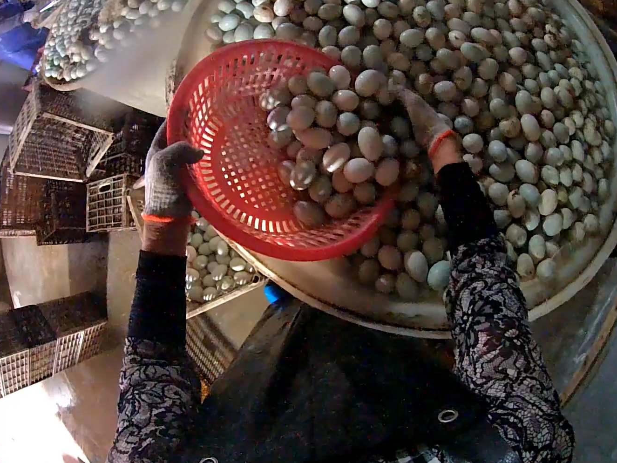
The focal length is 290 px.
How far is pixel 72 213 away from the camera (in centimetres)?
131.9

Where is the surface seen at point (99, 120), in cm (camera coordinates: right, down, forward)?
(-89.2, -49.1, 92.0)

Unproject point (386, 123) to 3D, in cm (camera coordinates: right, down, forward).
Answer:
(13.8, -18.8, 46.3)

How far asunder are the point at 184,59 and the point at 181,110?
27.0 centimetres

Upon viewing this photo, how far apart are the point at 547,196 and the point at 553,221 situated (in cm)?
5.0

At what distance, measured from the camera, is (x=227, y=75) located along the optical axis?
0.419 m

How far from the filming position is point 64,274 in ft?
5.509

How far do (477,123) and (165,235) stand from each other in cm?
57.7

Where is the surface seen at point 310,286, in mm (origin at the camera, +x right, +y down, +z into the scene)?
(4, 91, 468)

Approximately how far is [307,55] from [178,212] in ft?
1.214

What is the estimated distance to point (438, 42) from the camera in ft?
1.486

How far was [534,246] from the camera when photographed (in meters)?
0.409

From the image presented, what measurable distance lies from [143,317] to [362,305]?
0.329 meters

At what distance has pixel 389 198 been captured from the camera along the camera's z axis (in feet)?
1.568

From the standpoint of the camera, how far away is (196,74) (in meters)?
0.345

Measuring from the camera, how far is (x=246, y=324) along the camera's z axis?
139.6 cm

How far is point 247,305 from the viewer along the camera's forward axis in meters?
1.393
